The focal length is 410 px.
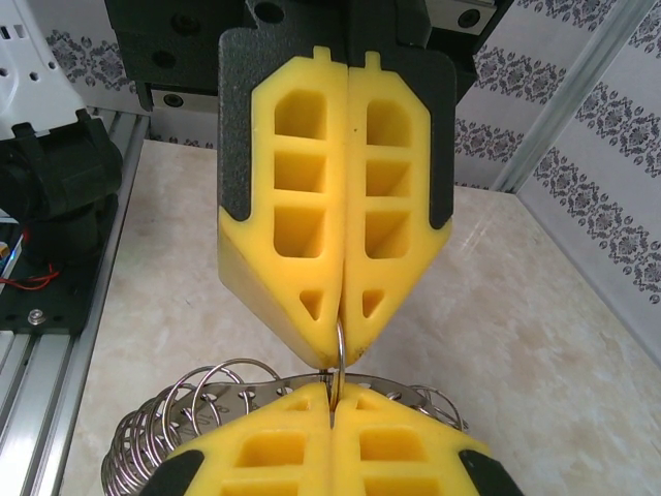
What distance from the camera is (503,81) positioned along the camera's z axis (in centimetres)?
72.9

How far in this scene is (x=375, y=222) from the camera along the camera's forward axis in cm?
9.0

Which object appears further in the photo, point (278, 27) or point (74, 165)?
point (74, 165)

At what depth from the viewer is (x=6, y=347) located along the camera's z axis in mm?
334

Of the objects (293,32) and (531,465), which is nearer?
(293,32)

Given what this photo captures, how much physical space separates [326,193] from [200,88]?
2.48 inches

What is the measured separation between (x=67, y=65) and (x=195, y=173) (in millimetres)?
240

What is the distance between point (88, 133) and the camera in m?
0.335

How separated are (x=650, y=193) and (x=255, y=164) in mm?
761

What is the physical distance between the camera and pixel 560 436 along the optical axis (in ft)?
1.410

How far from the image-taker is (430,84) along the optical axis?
0.297 ft

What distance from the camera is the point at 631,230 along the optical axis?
652 millimetres

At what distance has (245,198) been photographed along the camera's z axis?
0.259ft

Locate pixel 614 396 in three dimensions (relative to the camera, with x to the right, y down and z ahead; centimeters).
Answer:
(35.0, 17.8, 49.6)

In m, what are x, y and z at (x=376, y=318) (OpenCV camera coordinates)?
(0.010, 0.014, 0.087)

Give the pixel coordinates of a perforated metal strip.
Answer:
(258, 391)

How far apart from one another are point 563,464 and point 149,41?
1.623ft

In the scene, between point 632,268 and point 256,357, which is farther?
point 632,268
